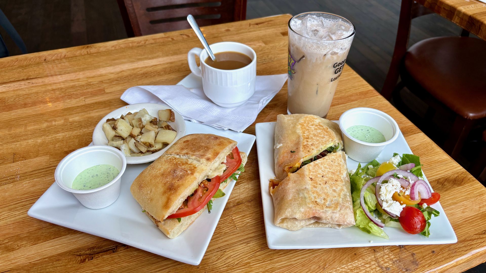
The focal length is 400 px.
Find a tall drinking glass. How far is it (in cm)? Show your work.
Pixel: (316, 60)
Opposite edges: (305, 113), (324, 12)
Apparent size = √((324 − 305)² + (113 − 12)²) = 103 px
True size ≈ 13.5 cm
Distance from the camera = focal length × true size ÷ apparent size = 400 × 13.5 ÷ 103 = 52.4 cm
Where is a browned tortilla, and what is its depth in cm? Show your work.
Pixel: (315, 195)
Opposite edges: (274, 217), (348, 178)
Apparent size = √((348 − 274)² + (217 − 178)²) = 84 px
True size ≈ 9.2 cm
Distance from the camera = focal length × true size ÷ apparent size = 400 × 9.2 ÷ 84 = 43.8 cm
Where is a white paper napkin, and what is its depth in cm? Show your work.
Pixel: (205, 106)
Opposite edges: (122, 98), (266, 103)
Apparent size = √((266 − 122)² + (103 − 98)²) = 144 px
True size ≈ 21.4 cm
Distance from the camera = focal length × true size ÷ apparent size = 400 × 21.4 ÷ 144 = 59.4 cm
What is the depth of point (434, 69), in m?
0.809
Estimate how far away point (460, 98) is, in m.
0.746
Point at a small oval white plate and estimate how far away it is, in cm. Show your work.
Pixel: (133, 109)
Opposite edges: (93, 131), (185, 126)
Apparent size = √((185 − 93)² + (131 − 126)²) = 92 px
True size ≈ 12.1 cm
Distance from the camera = focal length × true size ÷ apparent size = 400 × 12.1 ÷ 92 = 52.6 cm
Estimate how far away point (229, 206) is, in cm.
46.0
